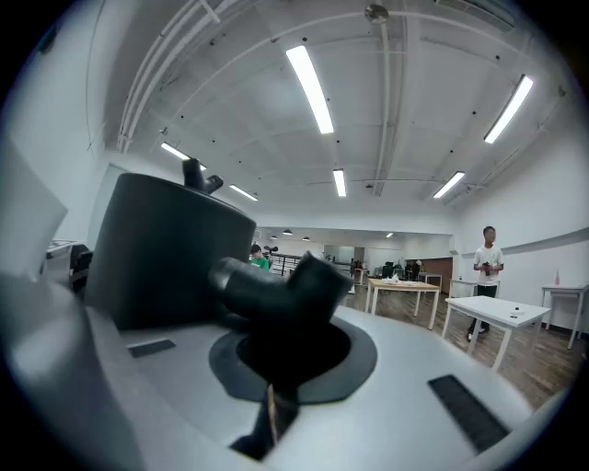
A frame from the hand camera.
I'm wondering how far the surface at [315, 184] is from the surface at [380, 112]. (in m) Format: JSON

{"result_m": 3.39}

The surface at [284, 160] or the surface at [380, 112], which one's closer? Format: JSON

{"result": "surface at [380, 112]"}

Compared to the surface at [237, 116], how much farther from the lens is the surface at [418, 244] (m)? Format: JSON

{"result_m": 2.95}

